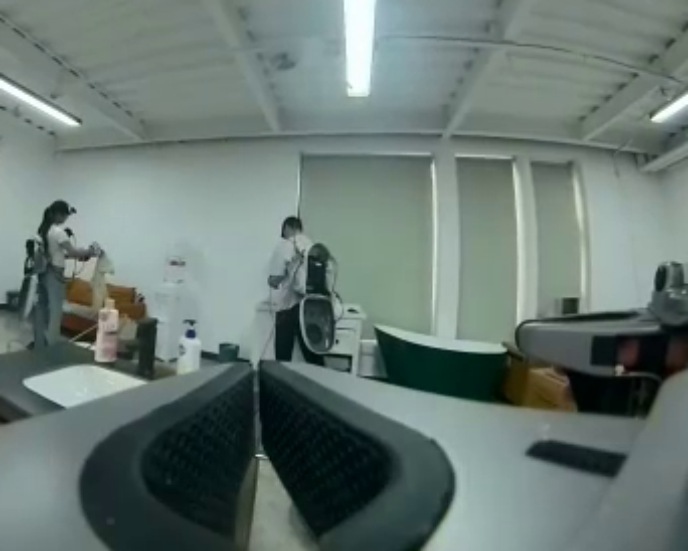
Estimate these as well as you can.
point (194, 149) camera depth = 10.3ft
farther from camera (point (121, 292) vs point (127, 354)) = Point (121, 292)
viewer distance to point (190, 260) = 10.4ft
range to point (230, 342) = 10.6ft
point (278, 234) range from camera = 10.6ft
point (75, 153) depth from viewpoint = 9.9ft
